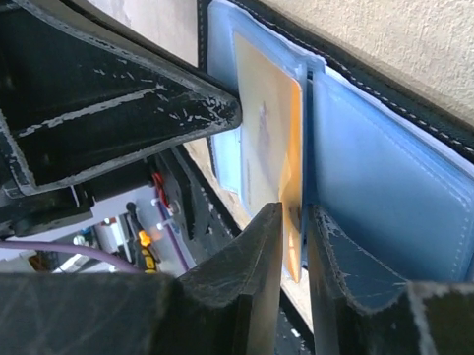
Input: Looking at the gripper, is the card holder seen at column 444, row 203 off to its left or its right?
Output: right
Input: How far forward of the tool tip is the tan credit card, along the tool axis? A rough figure will do.
Output: 3cm
Input: Checking: how far is the card holder seen at column 444, row 203 from my camera right now? A rough figure will do.
Output: 9cm
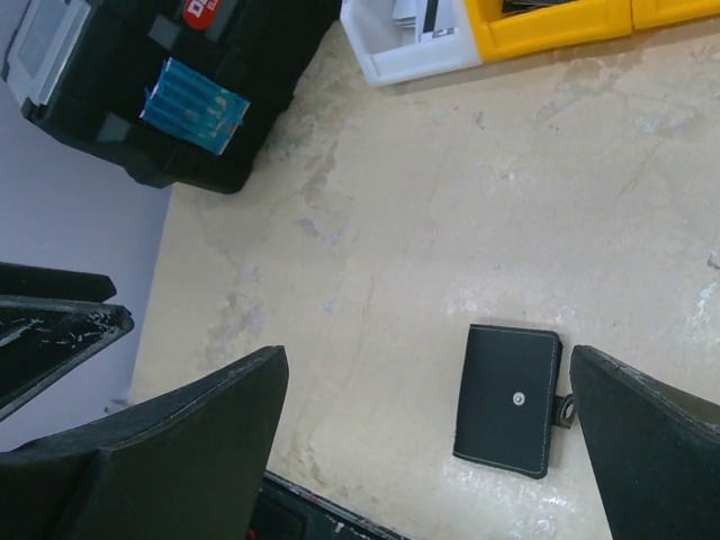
Input: Looking at the gripper, is the card holder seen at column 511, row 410 off to its left or its right?
Output: right
Input: How far forward of the tool tip is the card holder, along the tool axis? A rough figure will do.
Output: 10cm
Input: Checking: how far is the white bin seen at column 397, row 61 from my camera right now? A rough figure will do.
Output: 44cm
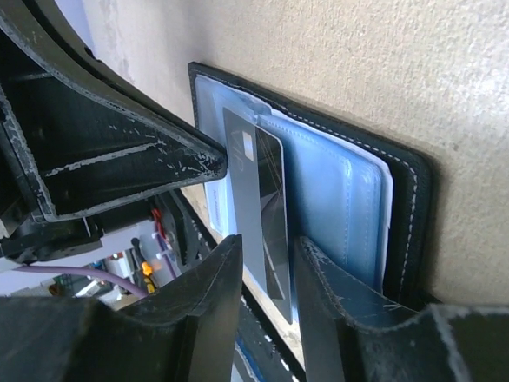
Input: Looking at the gripper, is the card holder seen at column 406, row 162 off to its left or its right?
Output: right
Input: Checking: how far is the card holder seen at column 406, row 162 from my camera right now? A rough figure will do.
Output: 9cm
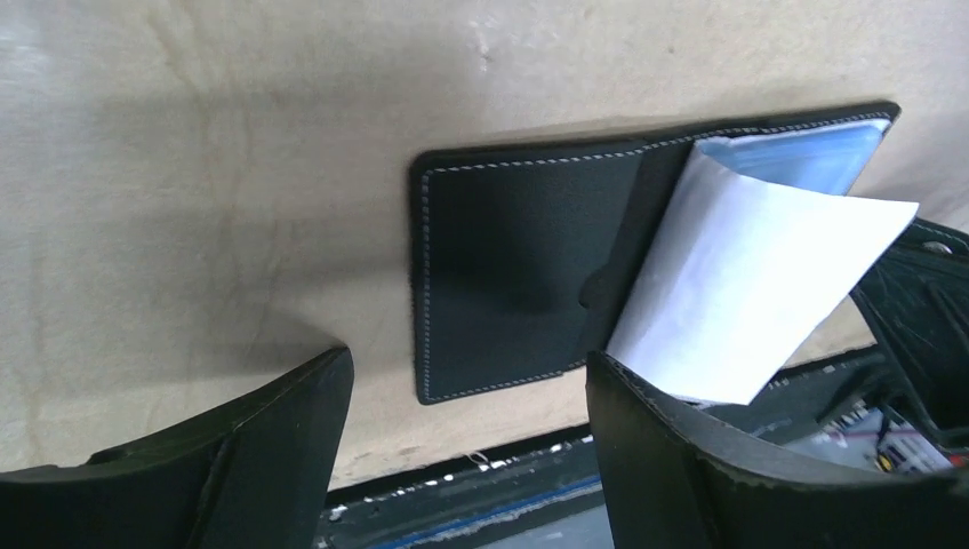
Input: Looking at the gripper, is the card holder seen at column 536, row 216 off to its left or its right?
Output: right
Input: Checking: how far is the card holder seen at column 536, row 216 from my camera right now? A rough figure will do.
Output: 13cm
